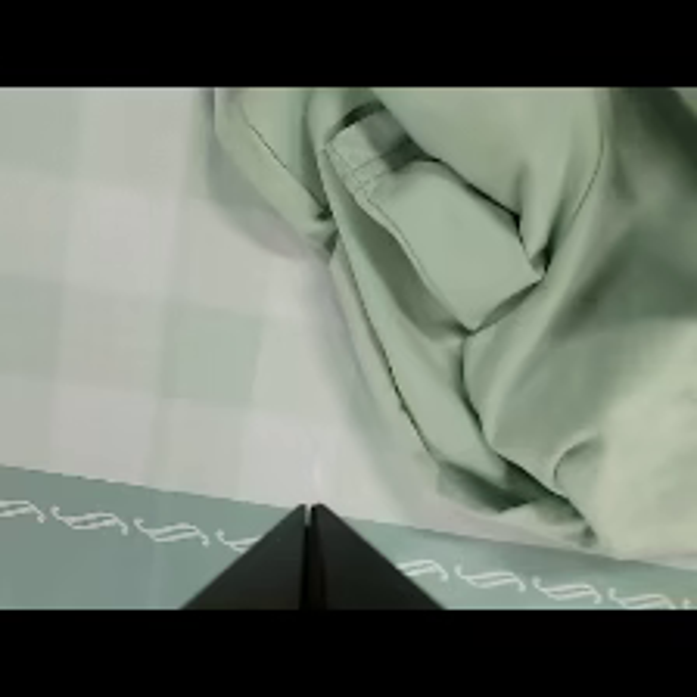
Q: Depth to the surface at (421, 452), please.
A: 31.6 cm
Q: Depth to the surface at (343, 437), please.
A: 31.4 cm
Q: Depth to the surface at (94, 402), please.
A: 30.6 cm
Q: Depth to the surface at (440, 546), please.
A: 32.8 cm
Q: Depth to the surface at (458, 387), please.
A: 30.7 cm
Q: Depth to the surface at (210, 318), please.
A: 29.9 cm
